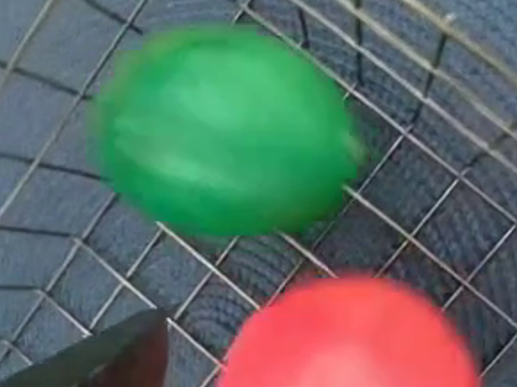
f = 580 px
I'm curious how wide the green round fruit is. Measure in centimeters. Answer in JSON.
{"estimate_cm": 6.9}
Tell me the distance from the viewpoint to the green round fruit. Measure in centimeters. Answer in JSON.
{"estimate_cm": 14.2}
